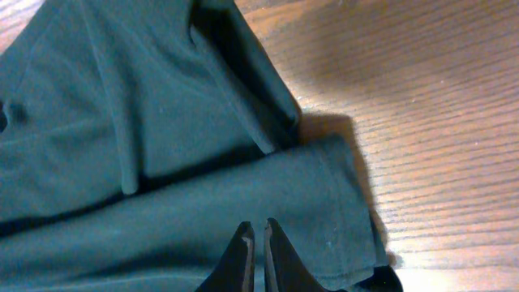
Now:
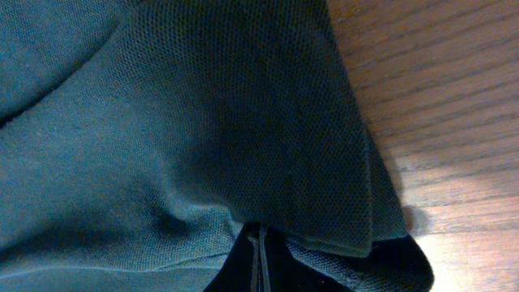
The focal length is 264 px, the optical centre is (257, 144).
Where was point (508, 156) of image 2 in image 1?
[436, 229]
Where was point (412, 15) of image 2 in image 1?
[389, 160]
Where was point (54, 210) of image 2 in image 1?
[166, 237]
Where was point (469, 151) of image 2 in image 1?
[418, 224]
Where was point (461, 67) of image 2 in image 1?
[411, 185]
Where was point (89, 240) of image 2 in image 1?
[187, 258]
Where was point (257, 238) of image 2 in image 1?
on the gripper
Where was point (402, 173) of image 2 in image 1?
[384, 233]
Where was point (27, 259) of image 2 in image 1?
[137, 269]
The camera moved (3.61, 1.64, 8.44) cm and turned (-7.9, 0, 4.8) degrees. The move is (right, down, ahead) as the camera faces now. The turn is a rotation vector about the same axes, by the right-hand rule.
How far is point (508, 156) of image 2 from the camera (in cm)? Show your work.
Same point in image 1: (436, 229)
Lens distortion: small
With the camera's turn undone = (436, 229) rotated by (7.9, 0, -4.8) degrees = (435, 176)
Parallax in x = 435 - 508 = -73 px
Pixels from centre = 435 - 257 = 178 px
Depth = (focal length · move right - pixels from centre · move ahead) / parallax = (264 · 3.61 - 178 · 8.44) / (-73) = (953.04 - 1502.32) / (-73) = -549.28 / (-73) = 7.5 cm
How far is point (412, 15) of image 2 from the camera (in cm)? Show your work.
Same point in image 1: (389, 160)
Lens distortion: small
With the camera's turn undone = (389, 160) rotated by (7.9, 0, -4.8) degrees = (389, 112)
Parallax in y = 112 - 15 = 97 px
Pixels from centre = 112 - 144 = -32 px
Depth = (focal length · move down - pixels from centre · move ahead) / parallax = (264 · 1.64 - (-32) · 8.44) / 97 = (432.96 - (-270.08)) / 97 = 703.04 / 97 = 7.2 cm
